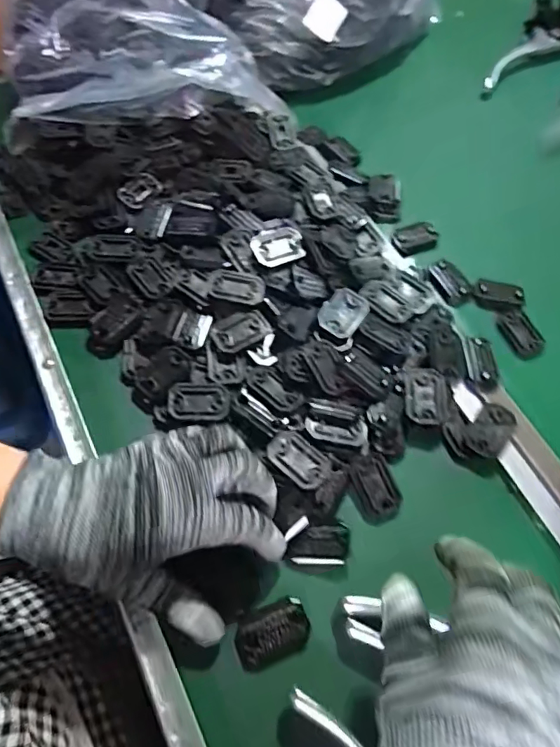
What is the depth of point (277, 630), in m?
0.299
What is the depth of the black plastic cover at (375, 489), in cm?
34.8
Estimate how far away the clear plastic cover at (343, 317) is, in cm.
39.1
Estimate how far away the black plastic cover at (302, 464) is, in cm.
34.7
